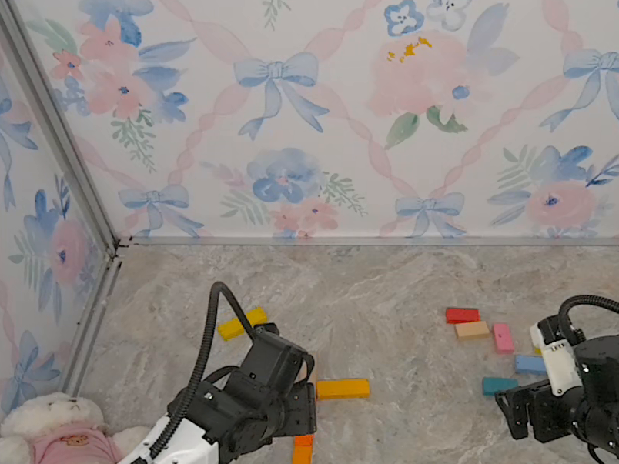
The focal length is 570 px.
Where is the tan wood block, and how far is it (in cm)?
(466, 330), 107.1 cm
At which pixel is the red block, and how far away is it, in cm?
(454, 315), 110.9 cm
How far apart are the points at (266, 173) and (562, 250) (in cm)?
63.8
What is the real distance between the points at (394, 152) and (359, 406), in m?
0.482
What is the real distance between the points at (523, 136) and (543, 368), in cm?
54.6
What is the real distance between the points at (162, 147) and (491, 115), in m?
0.613
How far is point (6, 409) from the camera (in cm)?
88.9
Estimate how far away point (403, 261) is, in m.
1.197
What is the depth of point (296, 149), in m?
1.091
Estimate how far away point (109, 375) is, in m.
1.029
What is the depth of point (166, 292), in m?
1.144
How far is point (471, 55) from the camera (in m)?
0.952
